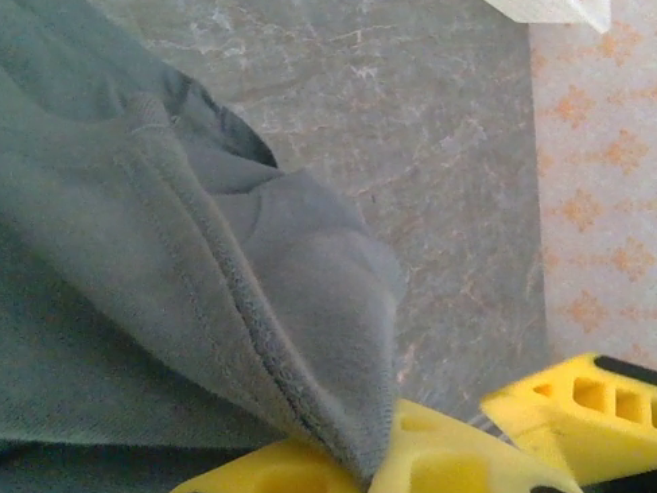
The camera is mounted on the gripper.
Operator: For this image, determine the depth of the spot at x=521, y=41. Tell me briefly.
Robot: About 654 millimeters.
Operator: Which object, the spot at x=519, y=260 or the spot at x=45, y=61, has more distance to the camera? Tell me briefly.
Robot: Probably the spot at x=519, y=260.
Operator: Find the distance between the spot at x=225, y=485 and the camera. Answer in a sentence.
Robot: The depth is 68 millimeters.
